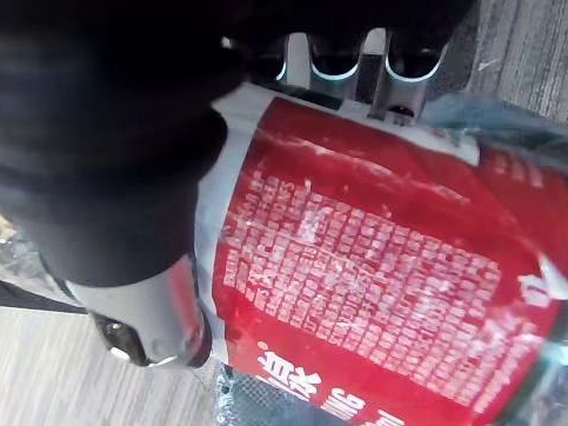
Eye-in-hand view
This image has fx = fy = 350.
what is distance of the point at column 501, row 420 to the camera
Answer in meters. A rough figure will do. 0.08
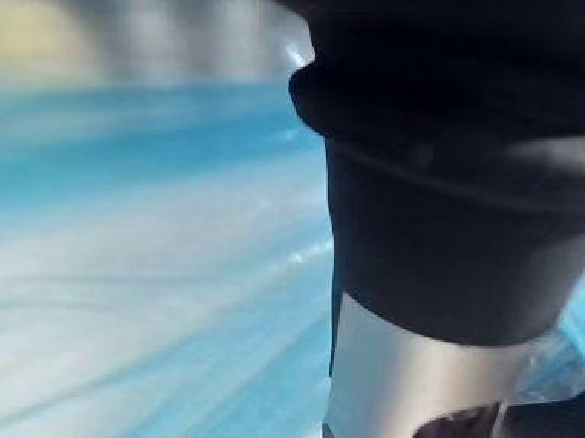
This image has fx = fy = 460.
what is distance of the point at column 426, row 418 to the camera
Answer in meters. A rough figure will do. 0.10
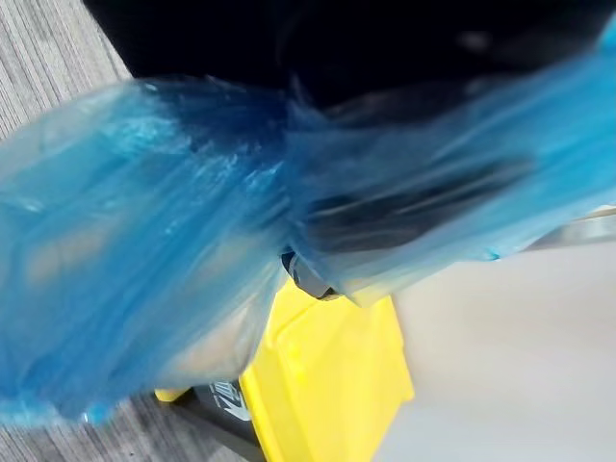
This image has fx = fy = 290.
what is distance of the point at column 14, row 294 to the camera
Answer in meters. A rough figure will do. 0.09
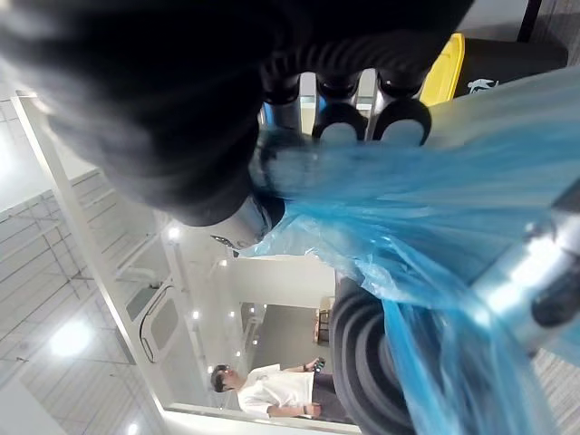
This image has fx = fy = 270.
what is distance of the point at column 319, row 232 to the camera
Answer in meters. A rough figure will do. 0.13
